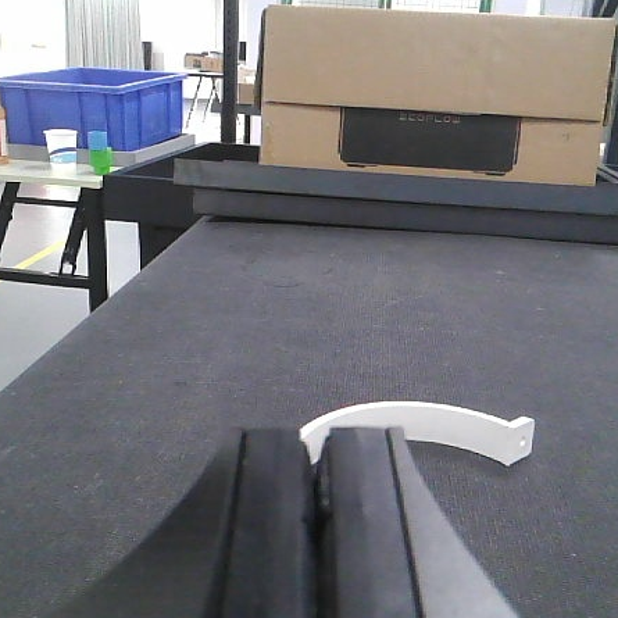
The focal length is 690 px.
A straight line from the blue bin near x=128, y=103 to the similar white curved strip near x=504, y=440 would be 1.368 m long.
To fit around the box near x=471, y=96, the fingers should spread 0.213 m.
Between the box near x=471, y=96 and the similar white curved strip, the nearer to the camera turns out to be the similar white curved strip.
